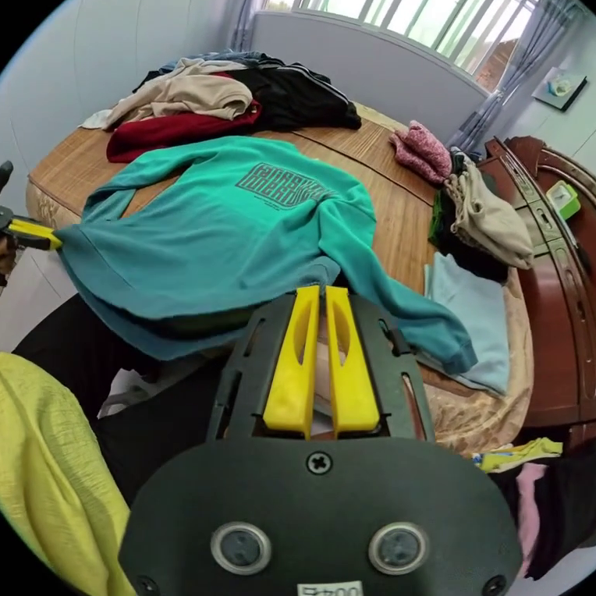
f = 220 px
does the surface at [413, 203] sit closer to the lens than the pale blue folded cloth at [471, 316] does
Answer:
No
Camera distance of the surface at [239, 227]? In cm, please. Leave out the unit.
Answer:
59.7
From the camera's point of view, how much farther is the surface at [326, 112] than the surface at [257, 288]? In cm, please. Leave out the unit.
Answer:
45.4
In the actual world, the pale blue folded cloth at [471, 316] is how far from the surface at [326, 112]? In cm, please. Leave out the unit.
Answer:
129.5
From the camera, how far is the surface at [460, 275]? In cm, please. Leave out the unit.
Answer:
69.4
